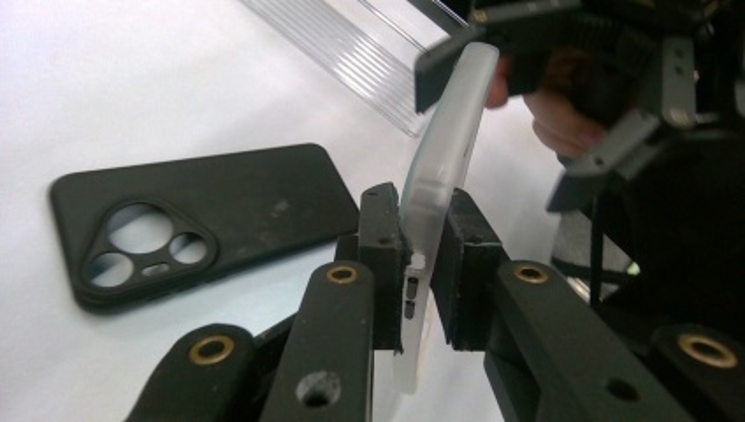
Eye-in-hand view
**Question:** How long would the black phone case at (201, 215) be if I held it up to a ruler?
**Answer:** 16.0 cm.

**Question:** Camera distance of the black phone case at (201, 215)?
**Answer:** 21.3 cm.

